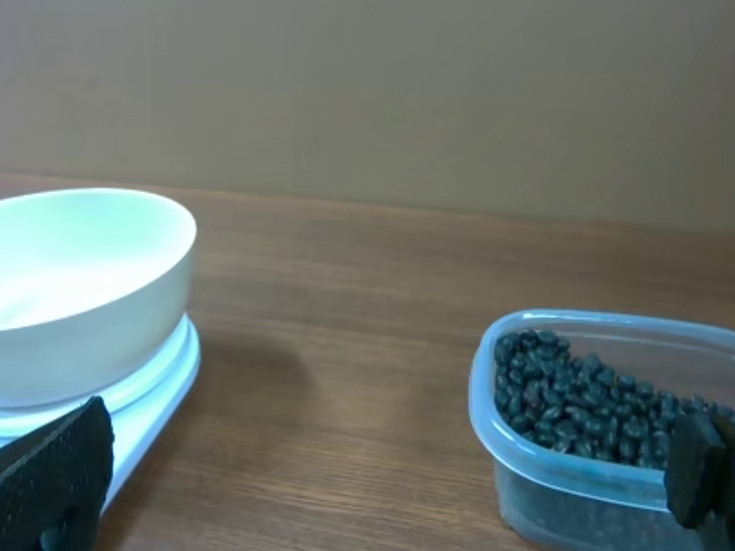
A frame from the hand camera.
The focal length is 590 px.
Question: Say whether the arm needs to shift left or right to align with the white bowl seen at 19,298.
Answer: That's left.

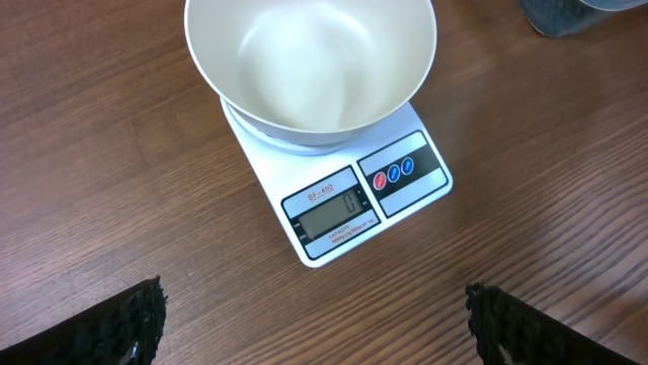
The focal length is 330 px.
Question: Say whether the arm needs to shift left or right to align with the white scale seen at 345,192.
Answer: That's right.

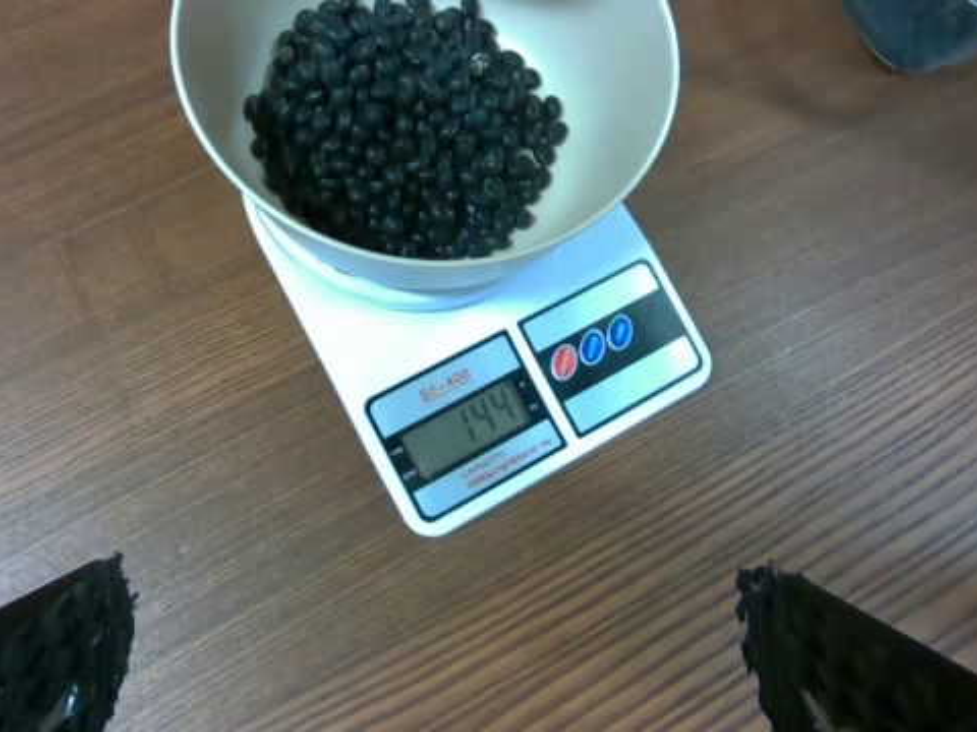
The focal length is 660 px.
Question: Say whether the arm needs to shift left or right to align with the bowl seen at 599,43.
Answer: That's right.

